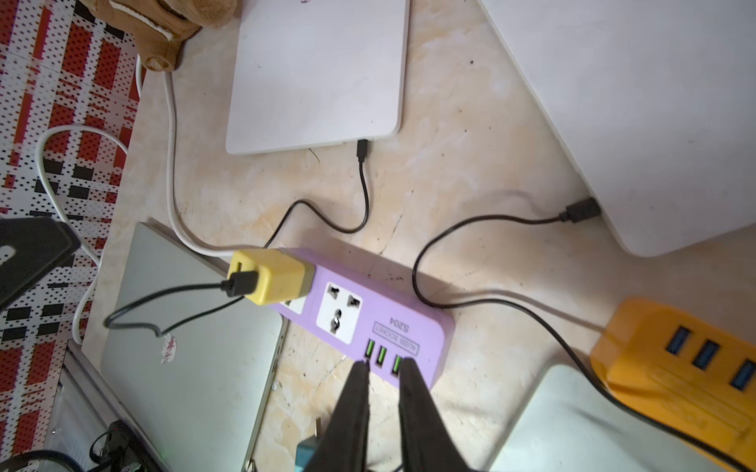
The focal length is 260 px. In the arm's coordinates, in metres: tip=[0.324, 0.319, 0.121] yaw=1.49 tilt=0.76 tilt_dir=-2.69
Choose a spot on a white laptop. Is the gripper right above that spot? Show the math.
White laptop: pixel (319, 74)
Where the gripper would land: (436, 341)
Gap right in the image ~ -0.108 m
Gap up in the image ~ 0.213 m
Image right, in the arm's axes = (cos(yaw), sin(yaw)) = (cos(1.49), sin(1.49)) = (0.081, 0.997)
Image up, in the arm's axes = (-sin(yaw), cos(yaw)) = (-0.997, 0.081)
Move = gap right * image right + gap up * image up = -0.108 * (0.081, 0.997) + 0.213 * (-0.997, 0.081) = (-0.221, -0.090) m
Target = tip + move = (0.324, 0.319) + (-0.221, -0.090) = (0.103, 0.229) m
Distance to move = sqrt((-0.221)**2 + (-0.090)**2) = 0.239 m
Lined up (within 0.02 m)? 0.239 >= 0.02, so no
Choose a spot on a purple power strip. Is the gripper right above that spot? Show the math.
Purple power strip: pixel (352, 310)
Where the gripper would land: (436, 341)
Gap right in the image ~ -0.061 m
Gap up in the image ~ 0.014 m
Image right, in the arm's axes = (cos(yaw), sin(yaw)) = (cos(1.49), sin(1.49)) = (0.081, 0.997)
Image up, in the arm's axes = (-sin(yaw), cos(yaw)) = (-0.997, 0.081)
Move = gap right * image right + gap up * image up = -0.061 * (0.081, 0.997) + 0.014 * (-0.997, 0.081) = (-0.019, -0.060) m
Target = tip + move = (0.324, 0.319) + (-0.019, -0.060) = (0.305, 0.259) m
Distance to move = sqrt((-0.019)**2 + (-0.060)**2) = 0.063 m
Lined up (within 0.02 m)? 0.063 >= 0.02, so no
